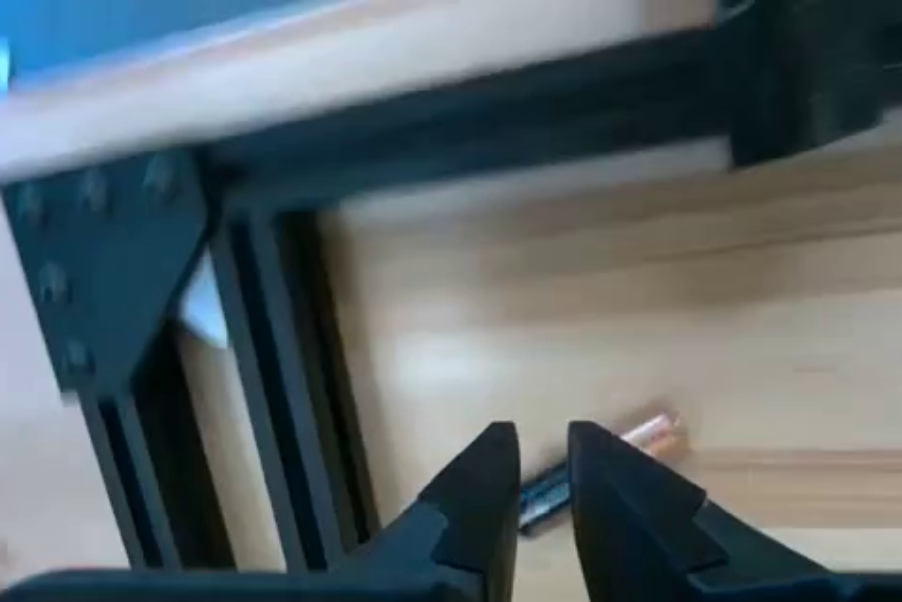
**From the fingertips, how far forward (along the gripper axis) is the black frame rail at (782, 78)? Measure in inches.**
roughly 0.7 in

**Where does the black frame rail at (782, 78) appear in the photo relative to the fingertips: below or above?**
above

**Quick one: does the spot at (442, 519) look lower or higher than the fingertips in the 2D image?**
lower

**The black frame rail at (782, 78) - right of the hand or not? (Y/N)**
Y

